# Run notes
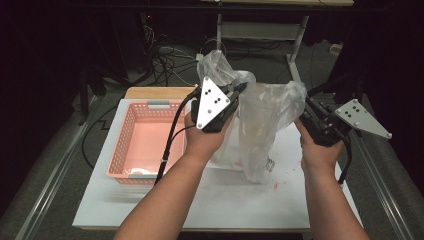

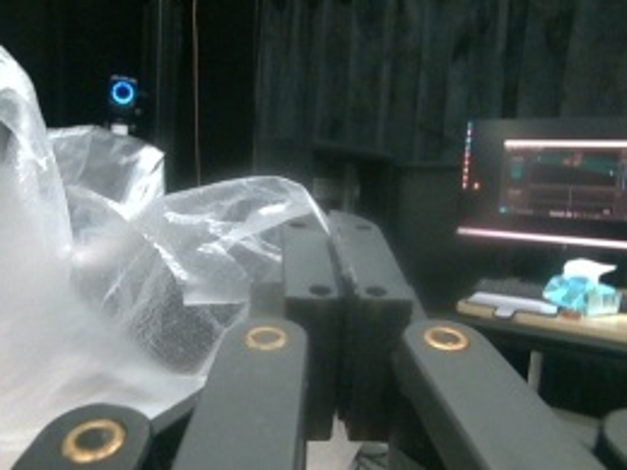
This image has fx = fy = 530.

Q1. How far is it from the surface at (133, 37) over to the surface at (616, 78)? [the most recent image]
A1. Approx. 5.1 ft

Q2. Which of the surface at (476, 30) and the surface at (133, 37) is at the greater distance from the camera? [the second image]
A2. The surface at (476, 30)

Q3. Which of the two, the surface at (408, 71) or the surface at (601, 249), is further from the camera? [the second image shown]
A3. The surface at (408, 71)

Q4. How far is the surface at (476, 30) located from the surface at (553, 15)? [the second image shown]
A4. Approx. 0.8 ft

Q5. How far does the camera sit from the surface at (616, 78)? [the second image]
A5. Approx. 5.8 ft

